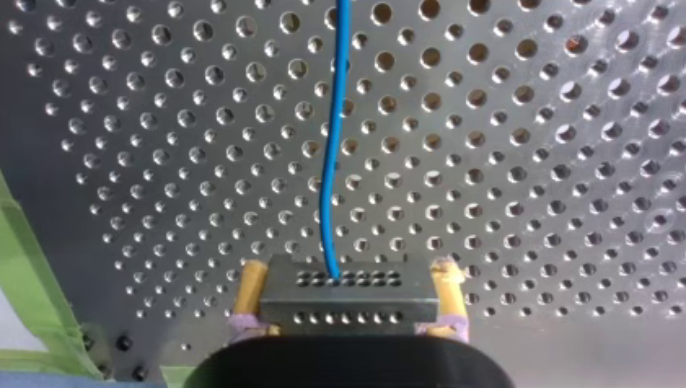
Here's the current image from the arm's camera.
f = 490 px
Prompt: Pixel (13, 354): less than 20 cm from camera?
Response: No

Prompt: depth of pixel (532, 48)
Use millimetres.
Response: The depth is 214 mm.

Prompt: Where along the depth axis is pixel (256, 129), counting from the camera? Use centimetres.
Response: Around 24.4 cm.

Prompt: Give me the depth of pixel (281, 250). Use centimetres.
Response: Looks like 28.1 cm.

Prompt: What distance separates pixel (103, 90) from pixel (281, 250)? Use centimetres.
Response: 12.3 cm or so.

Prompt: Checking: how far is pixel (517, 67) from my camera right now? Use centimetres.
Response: 21.6 cm, roughly.

